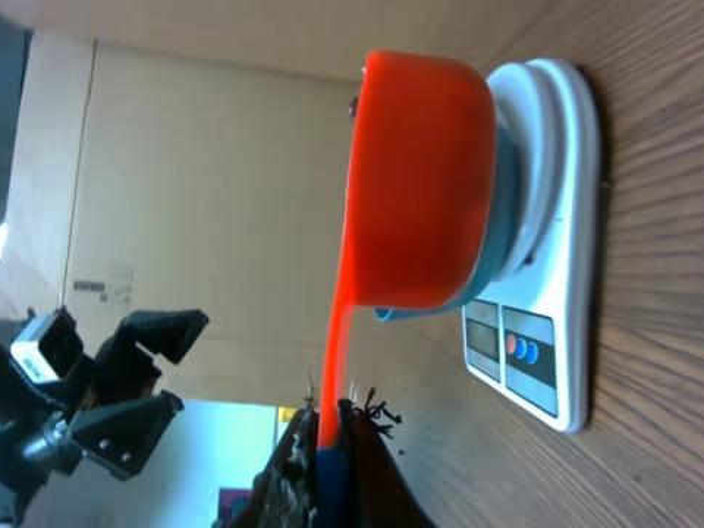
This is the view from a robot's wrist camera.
distance camera to the surface at 624,200: 242 millimetres.
distance camera to the surface at 590,156: 248 millimetres.
distance camera to the surface at 206,258: 1070 millimetres.
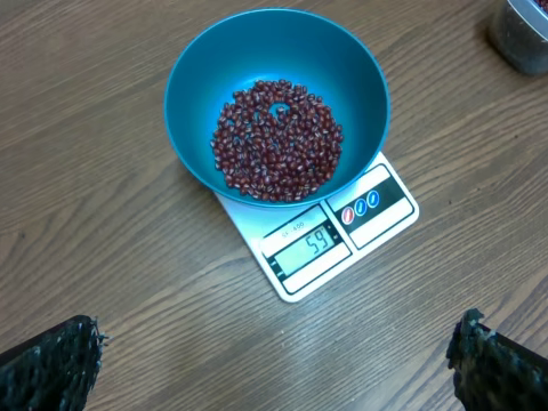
distance camera to the surface at 11,126: 385 millimetres.
distance camera to the surface at 547,31: 335 millimetres.
distance camera to the surface at 422,103: 391 millimetres.
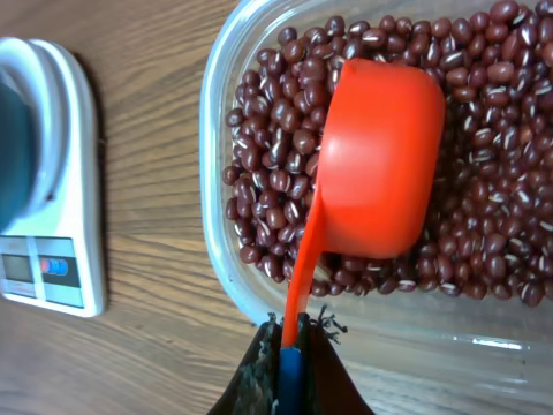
distance camera to the surface at 313,220: 91 millimetres.
distance camera to the surface at 289,102: 122 millimetres.
distance camera to the surface at 418,45: 114 millimetres.
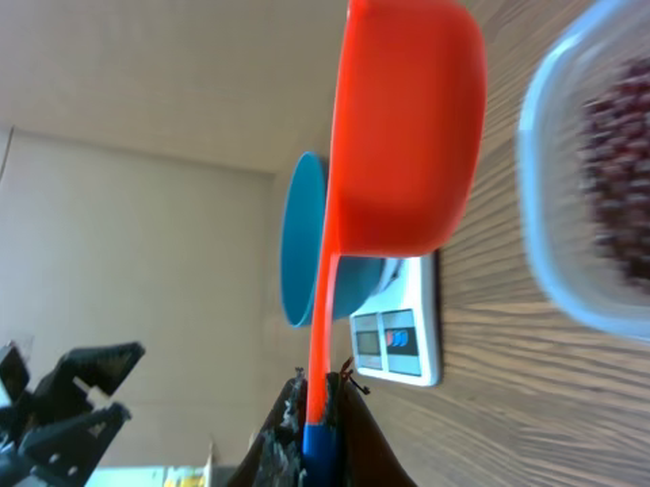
distance camera to the surface at 65,106: 878 millimetres.
distance camera to the surface at 262,361: 1104 millimetres.
distance camera to the surface at 551,294: 159 millimetres.
